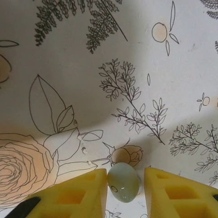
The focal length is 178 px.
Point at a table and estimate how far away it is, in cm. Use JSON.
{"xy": [181, 68], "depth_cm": 9.1}
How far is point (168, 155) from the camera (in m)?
0.111
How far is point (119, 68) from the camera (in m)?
0.078
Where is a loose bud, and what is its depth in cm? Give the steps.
Position in the image: (122, 183)
Edges: (115, 164), (132, 199)
Size in pixels = √((132 − 115)² + (199 − 164)²) = 39 px
Actual size ≈ 2.1 cm
Distance = focal length × actual size / size in pixels = 178 × 2.1 / 39 = 9.6 cm
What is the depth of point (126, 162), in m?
0.099
